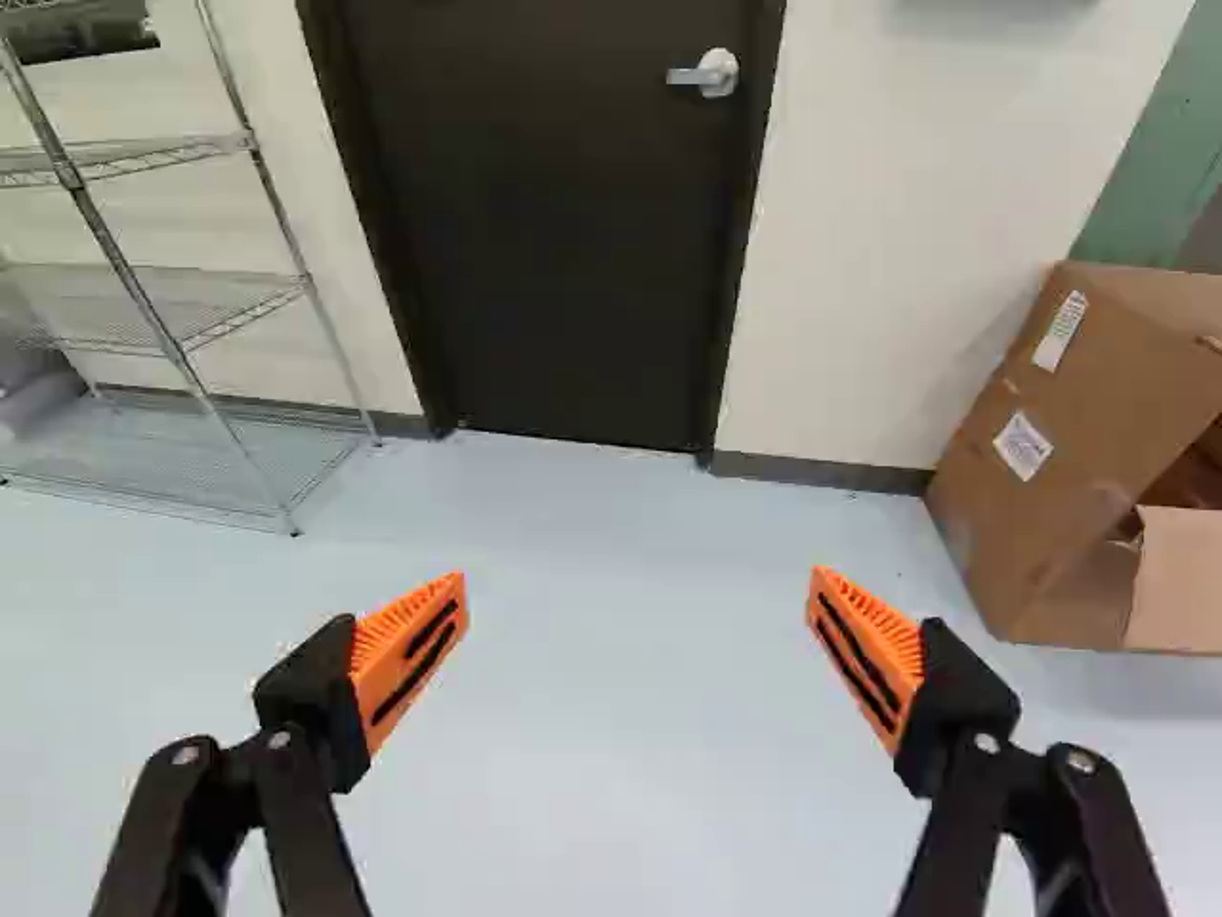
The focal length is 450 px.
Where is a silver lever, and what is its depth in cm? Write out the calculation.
Location: (715, 75)
Edges: (667, 73), (737, 73)
Size in pixels = 737 − 667 = 70 px
Real size ≈ 14.2 cm
Distance = focal length × real size ÷ size in pixels = 450 × 14.2 ÷ 70 = 91.3 cm
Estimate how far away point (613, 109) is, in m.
0.987
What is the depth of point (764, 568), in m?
1.165
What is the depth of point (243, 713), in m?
0.884
